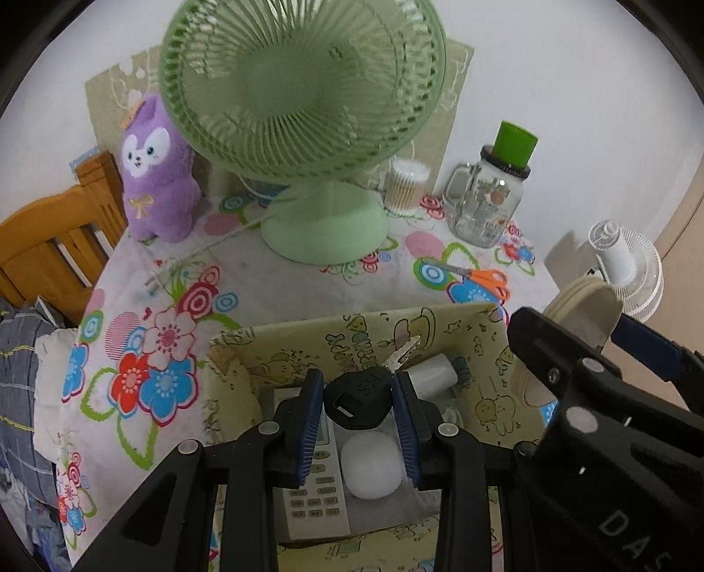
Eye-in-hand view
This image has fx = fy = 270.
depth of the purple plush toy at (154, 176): 24.2 centimeters.
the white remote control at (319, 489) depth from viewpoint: 15.8 centimeters.
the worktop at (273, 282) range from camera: 29.3 centimeters.
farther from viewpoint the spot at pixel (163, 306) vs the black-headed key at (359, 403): The spot at pixel (163, 306).
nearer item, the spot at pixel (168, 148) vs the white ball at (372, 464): The white ball at (372, 464).
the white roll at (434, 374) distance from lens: 19.1 centimeters.
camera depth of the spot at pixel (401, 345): 18.7 centimeters.
